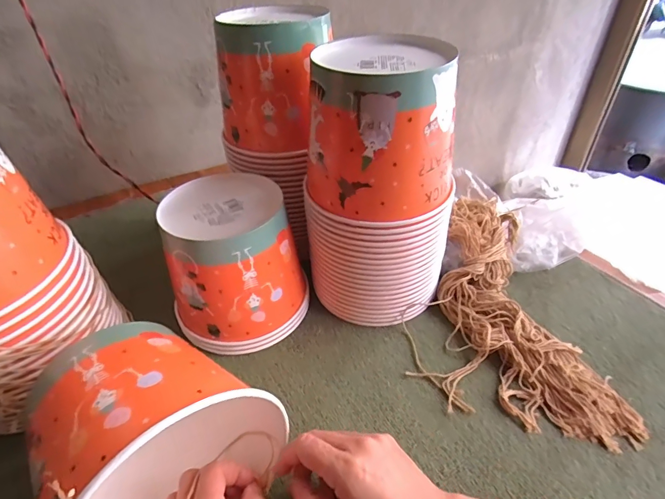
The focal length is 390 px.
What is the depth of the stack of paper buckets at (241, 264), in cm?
45.4
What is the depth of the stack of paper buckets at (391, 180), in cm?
43.2
